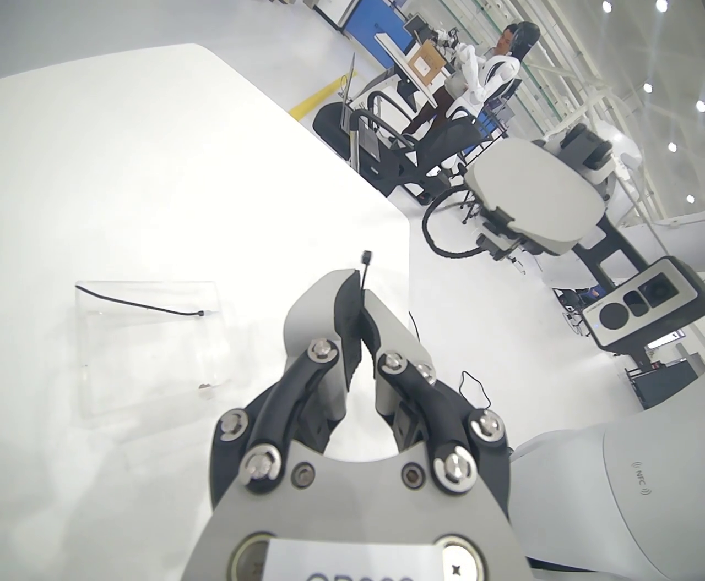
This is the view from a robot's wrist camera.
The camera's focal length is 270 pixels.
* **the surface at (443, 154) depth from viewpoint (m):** 1.22
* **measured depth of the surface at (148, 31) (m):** 1.36
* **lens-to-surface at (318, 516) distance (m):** 0.05
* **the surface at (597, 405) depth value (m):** 3.21
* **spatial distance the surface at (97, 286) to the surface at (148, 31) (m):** 2.15
